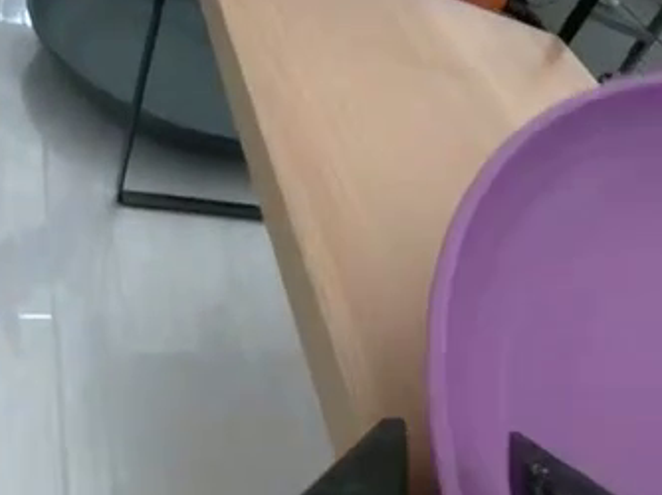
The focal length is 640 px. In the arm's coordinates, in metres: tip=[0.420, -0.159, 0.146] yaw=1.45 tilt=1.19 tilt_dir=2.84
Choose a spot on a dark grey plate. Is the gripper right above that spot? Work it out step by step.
Dark grey plate: at (90, 4)
Where the gripper would land: (447, 439)
Gap right in the picture ≈ -0.160 m
Gap up in the picture ≈ 0.355 m
Picture right, in the arm's axes = (cos(yaw), sin(yaw)) = (cos(1.45), sin(1.45)) = (0.121, 0.993)
Picture up, in the arm's axes = (-sin(yaw), cos(yaw)) = (-0.993, 0.121)
Move = gap right × picture right + gap up × picture up = -0.160 × (0.121, 0.993) + 0.355 × (-0.993, 0.121) = (-0.372, -0.116) m
Goal = tip + move = (0.420, -0.159) + (-0.372, -0.116) = (0.048, -0.275) m
Distance to move = √((-0.372)² + (-0.116)²) = 0.390 m
Lined up (within 0.02 m)? 0.390 ≥ 0.02, so no
